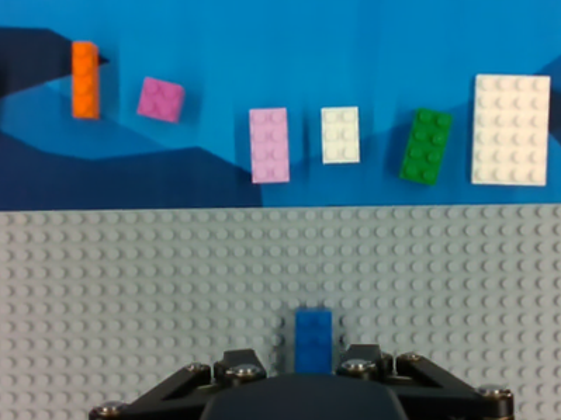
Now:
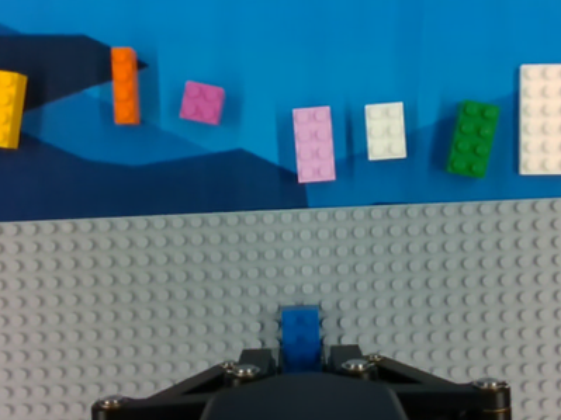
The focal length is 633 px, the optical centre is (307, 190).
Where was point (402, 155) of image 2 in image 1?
[355, 159]
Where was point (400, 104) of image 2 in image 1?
[354, 109]
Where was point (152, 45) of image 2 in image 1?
[114, 41]
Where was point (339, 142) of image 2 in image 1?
[295, 144]
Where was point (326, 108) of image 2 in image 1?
[283, 110]
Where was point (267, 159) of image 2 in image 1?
[224, 158]
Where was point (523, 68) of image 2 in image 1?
[479, 77]
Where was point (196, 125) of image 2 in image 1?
[153, 122]
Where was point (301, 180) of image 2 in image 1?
[255, 180]
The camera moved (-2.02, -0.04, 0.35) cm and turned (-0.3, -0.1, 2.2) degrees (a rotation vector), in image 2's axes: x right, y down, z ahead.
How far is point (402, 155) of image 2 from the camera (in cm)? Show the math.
Match in image 1: (355, 159)
Lens distortion: small
Corrected for the turn = (355, 159) rotated by (0.3, 0.1, -2.2) degrees = (355, 154)
Shift in x = 355 − 402 = -47 px
Pixels from centre = 355 − 307 = 48 px
Depth = (focal length × move right − pixels from centre × move ahead) / shift = (633 × (-2.02) − 48 × 0.35) / (-47) = (-1278.66 − 16.8) / (-47) = -1295.46 / (-47) = 27.6 cm
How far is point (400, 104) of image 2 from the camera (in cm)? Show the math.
Match in image 1: (354, 109)
Lens distortion: small
Corrected for the turn = (354, 109) rotated by (0.3, 0.1, -2.2) degrees = (352, 104)
Shift in x = 352 − 400 = -48 px
Pixels from centre = 352 − 307 = 45 px
Depth = (focal length × move right − pixels from centre × move ahead) / shift = (633 × (-2.02) − 45 × 0.35) / (-48) = (-1278.66 − 15.75) / (-48) = -1294.41 / (-48) = 27.0 cm
